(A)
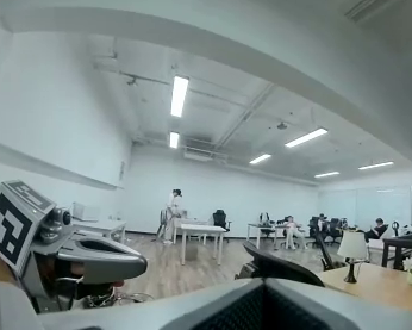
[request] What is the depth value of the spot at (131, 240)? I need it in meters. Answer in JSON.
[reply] {"value_m": 4.72}
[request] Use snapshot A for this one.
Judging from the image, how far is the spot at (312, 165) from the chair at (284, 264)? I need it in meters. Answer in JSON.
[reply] {"value_m": 6.50}
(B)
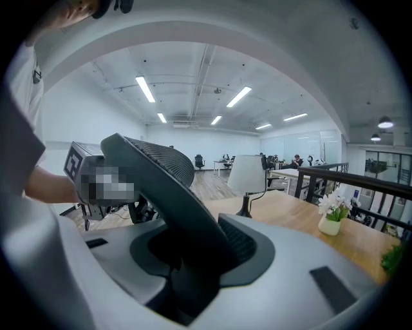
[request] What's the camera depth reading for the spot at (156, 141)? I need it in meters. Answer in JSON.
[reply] {"value_m": 5.31}
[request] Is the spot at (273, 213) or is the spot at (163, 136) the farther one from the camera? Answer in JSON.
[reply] {"value": "spot at (163, 136)"}
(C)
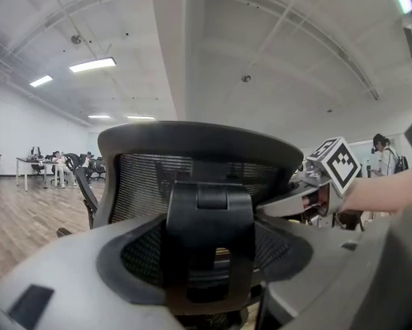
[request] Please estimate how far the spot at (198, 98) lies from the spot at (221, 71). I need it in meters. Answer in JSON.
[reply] {"value_m": 1.32}
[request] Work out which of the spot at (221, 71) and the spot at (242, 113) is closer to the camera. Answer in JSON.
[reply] {"value": "spot at (221, 71)"}
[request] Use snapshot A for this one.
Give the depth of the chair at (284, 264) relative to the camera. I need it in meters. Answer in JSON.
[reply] {"value_m": 0.29}
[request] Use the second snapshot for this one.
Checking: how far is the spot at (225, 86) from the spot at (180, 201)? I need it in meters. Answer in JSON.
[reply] {"value_m": 3.87}
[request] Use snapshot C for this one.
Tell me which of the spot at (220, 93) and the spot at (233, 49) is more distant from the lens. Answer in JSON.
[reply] {"value": "spot at (220, 93)"}
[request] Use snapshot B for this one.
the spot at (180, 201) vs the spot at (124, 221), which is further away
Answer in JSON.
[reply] {"value": "spot at (124, 221)"}
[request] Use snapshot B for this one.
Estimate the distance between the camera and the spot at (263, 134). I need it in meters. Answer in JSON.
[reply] {"value_m": 5.59}
